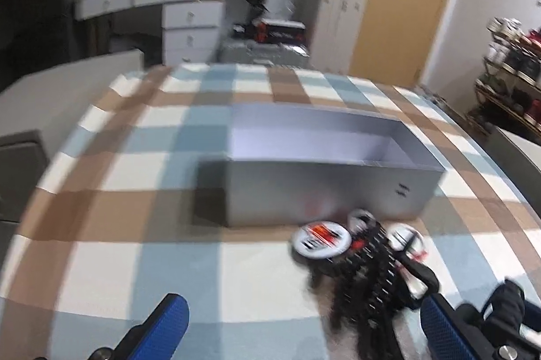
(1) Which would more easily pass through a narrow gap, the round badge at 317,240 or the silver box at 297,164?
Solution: the round badge
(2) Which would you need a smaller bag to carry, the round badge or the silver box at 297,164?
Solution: the round badge
